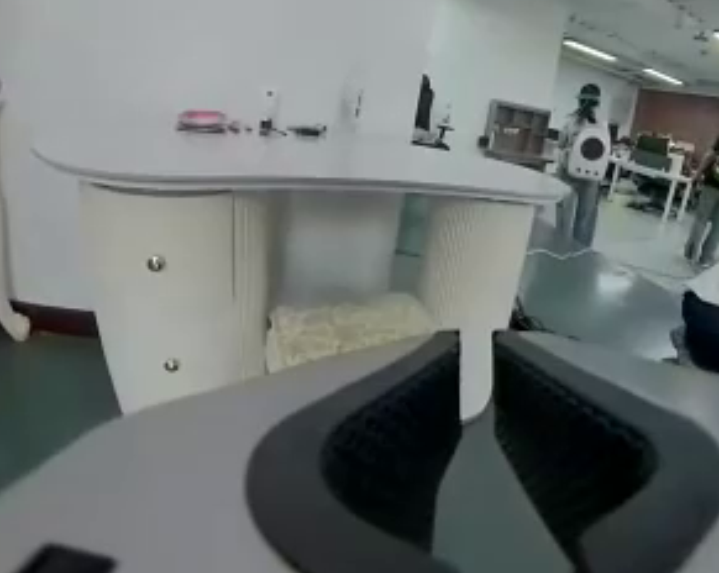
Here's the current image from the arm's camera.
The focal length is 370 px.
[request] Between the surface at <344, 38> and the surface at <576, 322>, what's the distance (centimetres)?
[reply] 160.5
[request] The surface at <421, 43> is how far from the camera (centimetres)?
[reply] 93.9
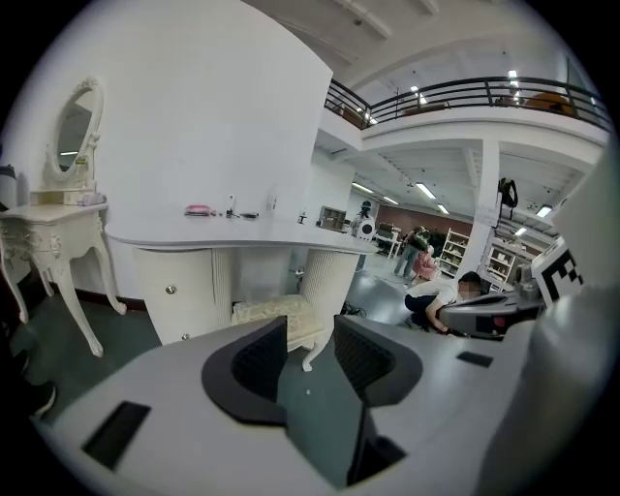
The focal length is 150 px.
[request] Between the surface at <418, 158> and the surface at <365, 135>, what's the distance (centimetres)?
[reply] 125.4
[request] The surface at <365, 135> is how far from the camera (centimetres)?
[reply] 247.3
